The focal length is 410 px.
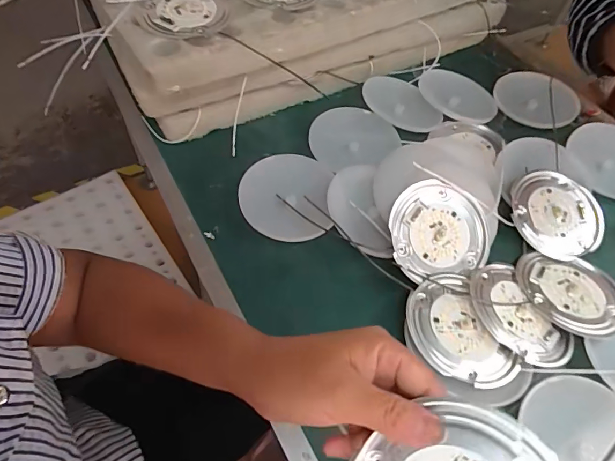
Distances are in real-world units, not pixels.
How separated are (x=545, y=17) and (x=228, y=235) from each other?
7.945ft

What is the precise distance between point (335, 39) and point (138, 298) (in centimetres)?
38.3

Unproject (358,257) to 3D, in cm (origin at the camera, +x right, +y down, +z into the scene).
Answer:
(5.2, 2.7, 41.7)

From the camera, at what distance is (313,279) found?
416mm

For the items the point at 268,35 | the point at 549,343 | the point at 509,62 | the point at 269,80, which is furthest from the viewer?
the point at 509,62

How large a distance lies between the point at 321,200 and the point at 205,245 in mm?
132

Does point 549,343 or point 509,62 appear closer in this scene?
point 549,343

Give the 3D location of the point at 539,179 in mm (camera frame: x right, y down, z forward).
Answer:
(267, -59, 479)

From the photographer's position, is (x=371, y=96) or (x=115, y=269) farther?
(x=371, y=96)

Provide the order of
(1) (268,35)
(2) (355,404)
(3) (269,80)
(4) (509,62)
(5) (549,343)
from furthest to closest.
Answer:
(4) (509,62)
(3) (269,80)
(1) (268,35)
(5) (549,343)
(2) (355,404)

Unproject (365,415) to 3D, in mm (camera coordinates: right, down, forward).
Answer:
(29, 92, 207)

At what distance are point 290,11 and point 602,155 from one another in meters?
0.429

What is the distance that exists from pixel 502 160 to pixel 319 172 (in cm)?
21.9

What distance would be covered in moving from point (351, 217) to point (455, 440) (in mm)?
268

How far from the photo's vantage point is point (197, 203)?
1.526ft

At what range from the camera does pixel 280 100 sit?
54.4cm

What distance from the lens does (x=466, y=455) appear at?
0.199 m

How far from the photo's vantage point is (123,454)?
328 mm

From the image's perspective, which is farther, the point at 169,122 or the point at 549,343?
the point at 169,122

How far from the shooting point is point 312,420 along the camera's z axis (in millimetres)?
213

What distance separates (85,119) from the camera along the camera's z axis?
1.571 metres

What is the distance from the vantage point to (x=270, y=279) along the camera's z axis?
418 mm

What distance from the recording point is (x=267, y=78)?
0.505 m
